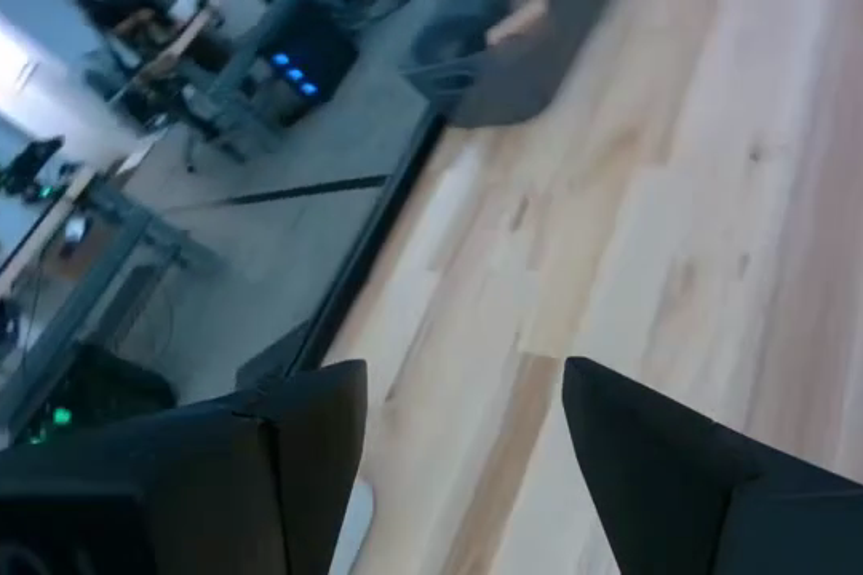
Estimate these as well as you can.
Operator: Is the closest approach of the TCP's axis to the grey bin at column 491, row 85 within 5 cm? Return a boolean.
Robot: False
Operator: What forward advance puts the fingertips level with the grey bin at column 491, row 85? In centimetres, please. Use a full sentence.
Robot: The gripper's remaining advance to be level with the grey bin at column 491, row 85 is 39 cm.
